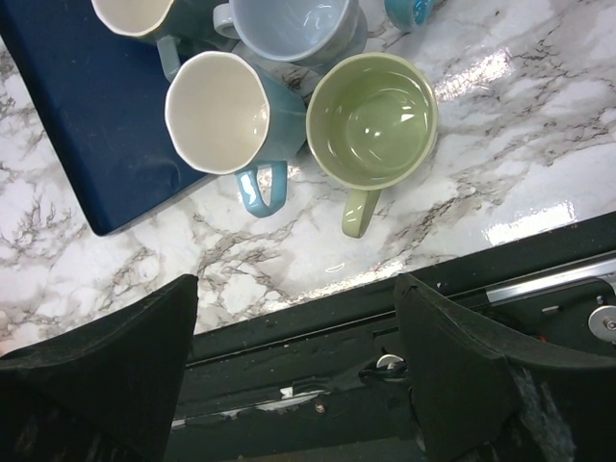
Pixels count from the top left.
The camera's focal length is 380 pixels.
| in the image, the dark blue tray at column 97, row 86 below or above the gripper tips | Above |
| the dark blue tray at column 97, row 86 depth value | 42.3 centimetres |
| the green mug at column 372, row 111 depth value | 32.7 centimetres |
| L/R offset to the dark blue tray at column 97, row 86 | 23.2 centimetres to the left |
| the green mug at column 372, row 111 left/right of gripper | Right |
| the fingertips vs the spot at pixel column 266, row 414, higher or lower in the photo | Higher |
